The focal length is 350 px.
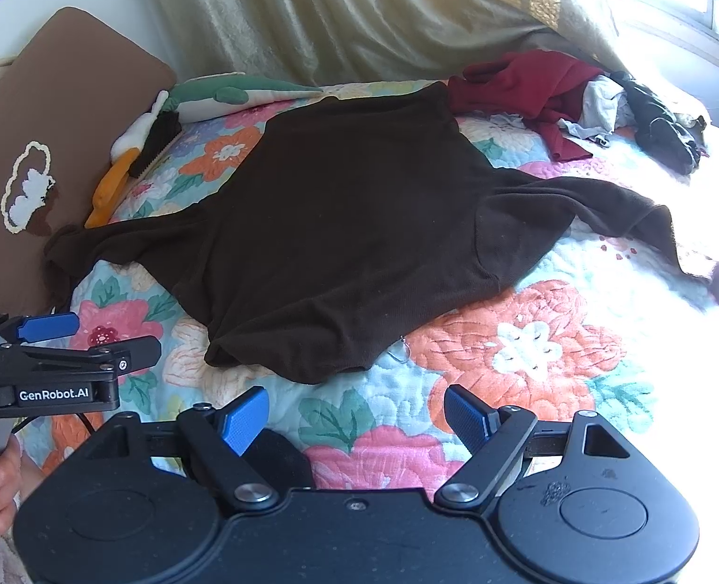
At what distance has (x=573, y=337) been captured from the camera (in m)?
0.270

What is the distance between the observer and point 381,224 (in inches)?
15.46

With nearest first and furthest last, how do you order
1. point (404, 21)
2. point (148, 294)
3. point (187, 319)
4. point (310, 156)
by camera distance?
1. point (187, 319)
2. point (148, 294)
3. point (310, 156)
4. point (404, 21)

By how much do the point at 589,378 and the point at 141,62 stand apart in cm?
94.7

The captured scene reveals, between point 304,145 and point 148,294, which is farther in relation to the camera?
point 304,145

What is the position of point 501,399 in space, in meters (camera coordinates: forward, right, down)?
(0.254, 0.113, 0.084)

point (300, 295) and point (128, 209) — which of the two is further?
point (128, 209)

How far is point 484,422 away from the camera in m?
0.094

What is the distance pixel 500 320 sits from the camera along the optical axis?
297mm

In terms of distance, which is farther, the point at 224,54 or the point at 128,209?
the point at 224,54

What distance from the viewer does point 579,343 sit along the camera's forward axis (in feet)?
0.873

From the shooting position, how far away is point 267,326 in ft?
1.099

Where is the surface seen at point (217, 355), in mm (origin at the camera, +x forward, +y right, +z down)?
(317, -137, 60)

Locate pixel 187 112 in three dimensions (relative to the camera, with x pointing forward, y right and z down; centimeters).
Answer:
(65.1, -38.4, -41.2)

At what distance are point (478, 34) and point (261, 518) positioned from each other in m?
0.950

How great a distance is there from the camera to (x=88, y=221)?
0.478 metres

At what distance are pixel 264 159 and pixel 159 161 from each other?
316 millimetres

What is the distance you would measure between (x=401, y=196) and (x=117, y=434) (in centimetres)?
40.0

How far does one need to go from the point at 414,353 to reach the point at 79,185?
620mm

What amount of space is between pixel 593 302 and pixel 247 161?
52.1 cm

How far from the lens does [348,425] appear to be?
10.74 inches

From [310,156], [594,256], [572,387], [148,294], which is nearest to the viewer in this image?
[572,387]

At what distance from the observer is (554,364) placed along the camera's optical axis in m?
0.262
